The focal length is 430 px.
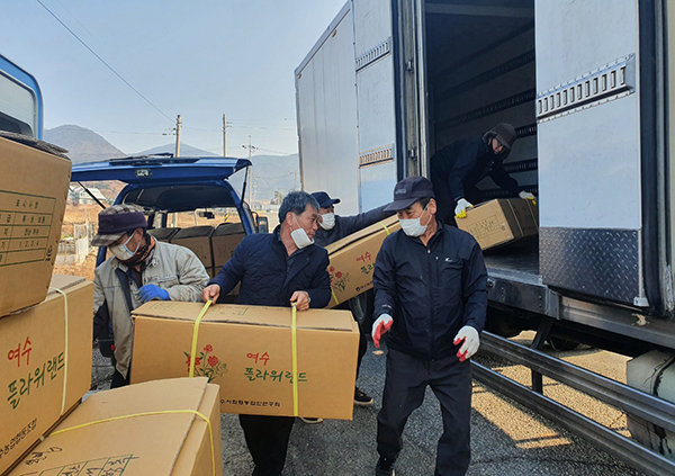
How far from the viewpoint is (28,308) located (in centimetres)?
118

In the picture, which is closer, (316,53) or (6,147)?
(6,147)

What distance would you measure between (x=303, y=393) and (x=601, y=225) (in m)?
1.52

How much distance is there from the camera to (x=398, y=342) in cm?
228

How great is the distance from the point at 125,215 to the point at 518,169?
476 cm

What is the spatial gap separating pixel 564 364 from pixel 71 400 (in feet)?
7.11

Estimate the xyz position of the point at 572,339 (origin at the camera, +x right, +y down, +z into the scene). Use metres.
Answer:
(1.46, 0.63, 2.68)

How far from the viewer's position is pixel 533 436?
2.78m

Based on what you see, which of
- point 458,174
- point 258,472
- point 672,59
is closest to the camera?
point 672,59

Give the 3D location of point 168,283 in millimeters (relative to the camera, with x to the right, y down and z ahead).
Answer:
(-962, 256, 2455)

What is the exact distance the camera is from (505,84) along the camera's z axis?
561cm

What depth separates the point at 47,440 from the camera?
1.25 meters

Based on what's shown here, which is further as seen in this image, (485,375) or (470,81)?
(470,81)

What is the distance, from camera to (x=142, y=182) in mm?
3682

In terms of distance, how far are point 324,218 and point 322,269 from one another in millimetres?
1349

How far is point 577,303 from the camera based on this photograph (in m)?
2.18

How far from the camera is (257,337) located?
1790 mm

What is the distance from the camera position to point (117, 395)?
4.90 feet

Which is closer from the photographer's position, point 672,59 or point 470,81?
point 672,59

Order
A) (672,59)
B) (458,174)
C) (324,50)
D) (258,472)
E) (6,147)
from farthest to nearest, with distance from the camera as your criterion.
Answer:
(324,50) > (458,174) > (258,472) > (672,59) > (6,147)

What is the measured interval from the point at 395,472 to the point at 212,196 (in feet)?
11.7

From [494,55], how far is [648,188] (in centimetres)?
460

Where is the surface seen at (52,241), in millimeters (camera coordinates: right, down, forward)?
(-800, 9, 1212)
